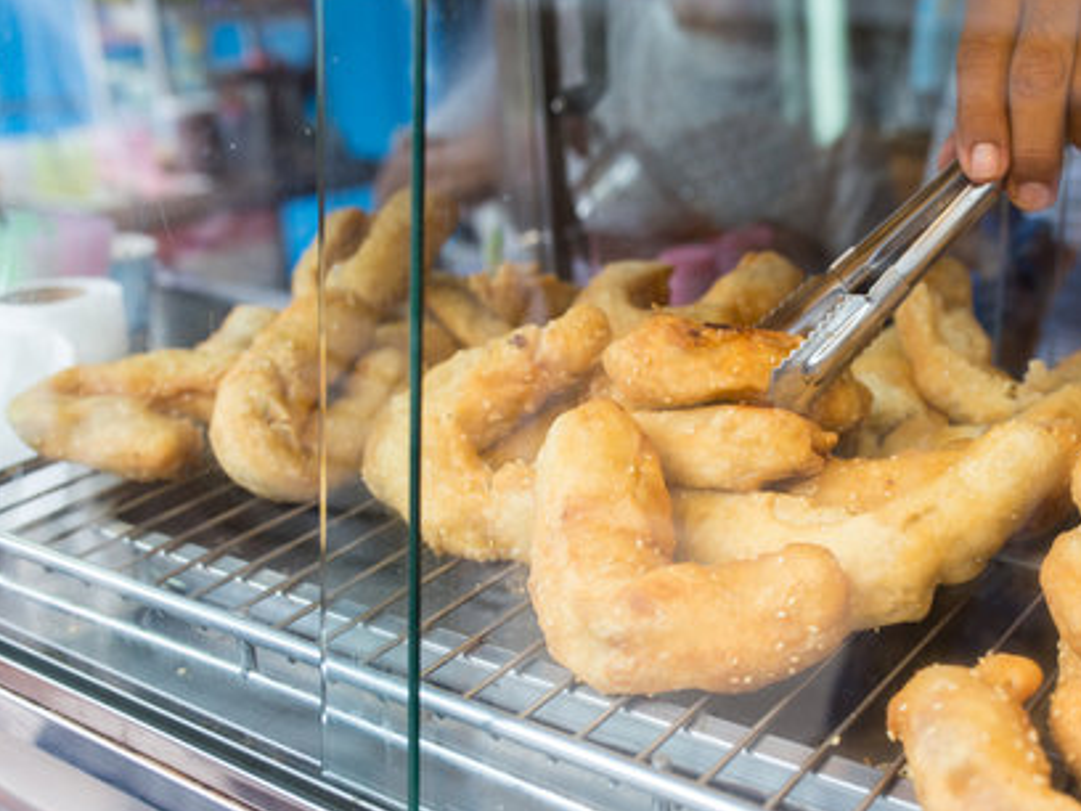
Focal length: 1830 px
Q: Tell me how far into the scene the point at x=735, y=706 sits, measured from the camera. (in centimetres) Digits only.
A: 58.5
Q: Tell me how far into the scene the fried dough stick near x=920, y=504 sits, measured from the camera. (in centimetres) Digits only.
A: 60.3
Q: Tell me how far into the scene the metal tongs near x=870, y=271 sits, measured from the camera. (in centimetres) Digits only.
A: 62.5
